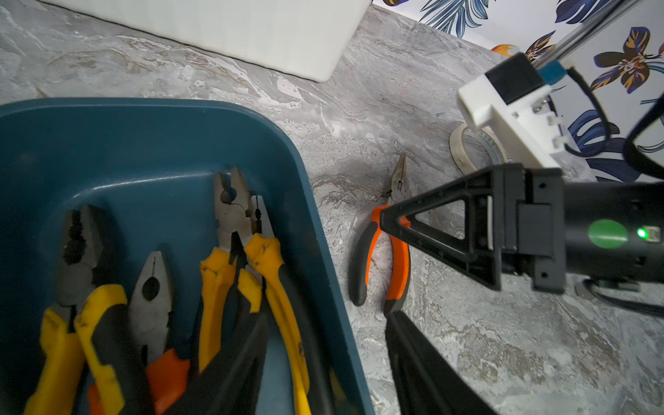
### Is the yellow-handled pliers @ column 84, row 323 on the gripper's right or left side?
left

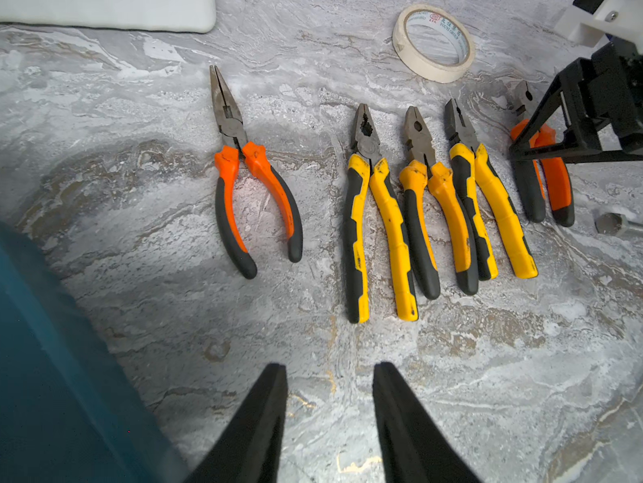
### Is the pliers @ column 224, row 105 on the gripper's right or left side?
left

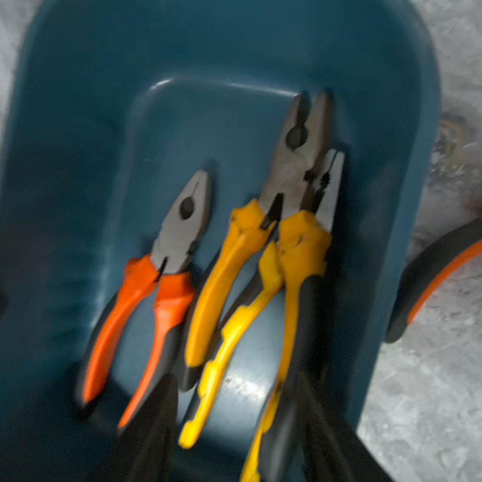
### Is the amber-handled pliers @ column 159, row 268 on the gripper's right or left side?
left

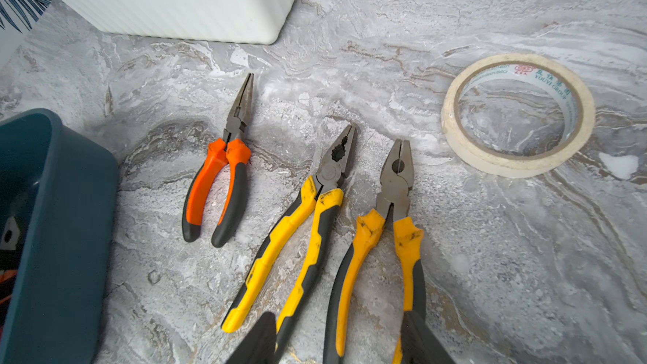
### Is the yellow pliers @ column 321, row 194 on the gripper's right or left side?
left

